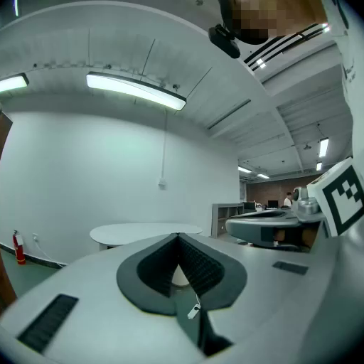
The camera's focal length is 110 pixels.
- point column 81, row 218 distance to camera (m): 0.9
- the distant desk located at column 138, row 231 distance to camera (m): 1.0
- point column 129, row 182 distance to camera (m): 1.3
- point column 173, row 116 distance to camera (m): 1.7
- point column 115, row 121 distance to camera (m): 1.2
- point column 253, row 112 distance to camera (m): 1.2
- depth reading for point column 129, row 126 (m): 1.3
